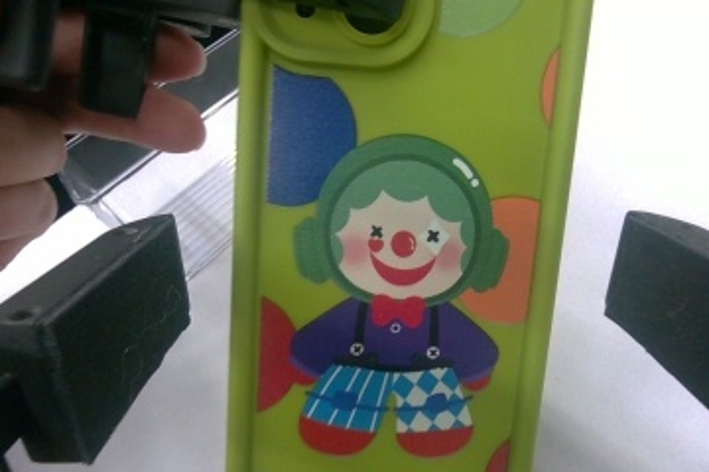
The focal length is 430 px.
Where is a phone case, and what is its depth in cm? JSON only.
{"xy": [408, 118], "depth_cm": 8.1}
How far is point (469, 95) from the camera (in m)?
0.081
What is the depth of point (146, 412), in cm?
20.2
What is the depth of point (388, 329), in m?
0.085
